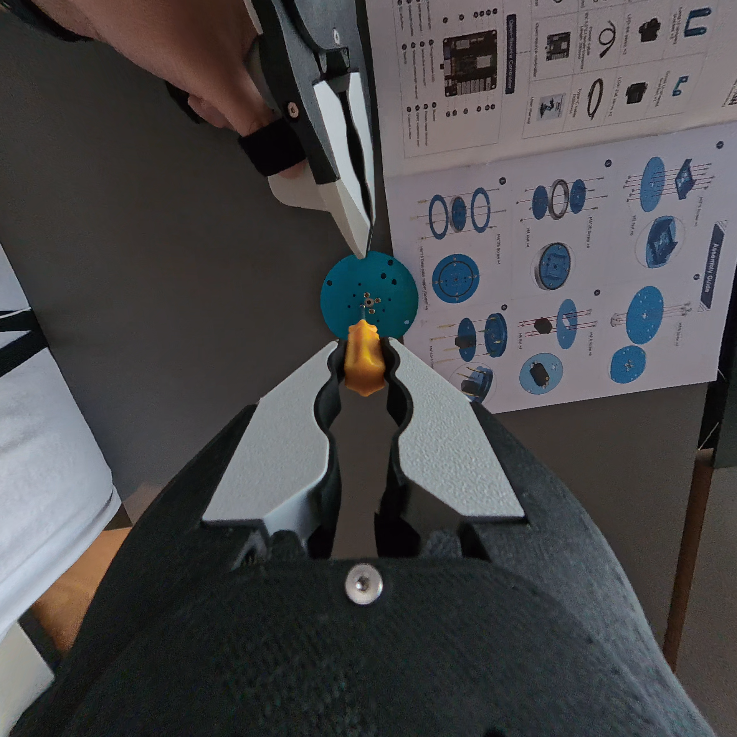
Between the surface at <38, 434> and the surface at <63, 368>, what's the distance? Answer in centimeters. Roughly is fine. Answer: 6 centimeters
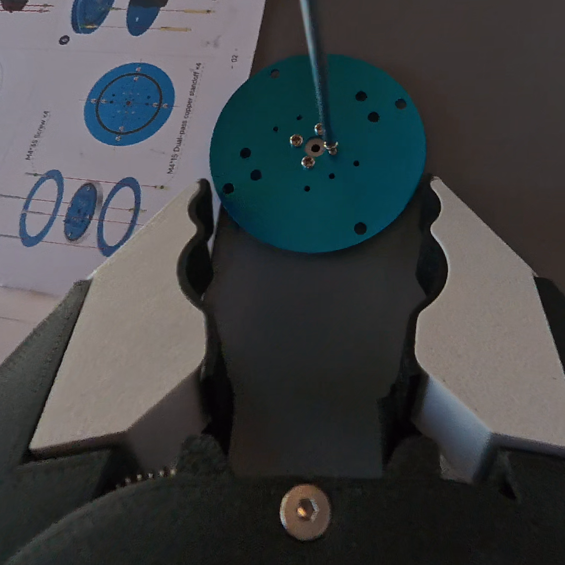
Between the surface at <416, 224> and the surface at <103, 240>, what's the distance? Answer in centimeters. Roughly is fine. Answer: 12 centimeters
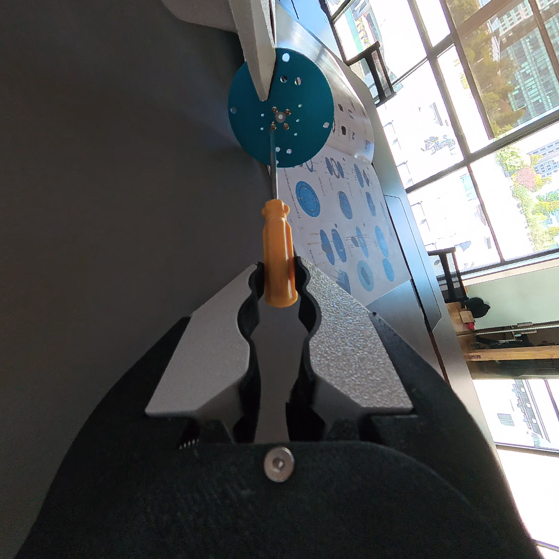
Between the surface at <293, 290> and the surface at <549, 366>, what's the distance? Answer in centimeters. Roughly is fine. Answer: 371 centimeters
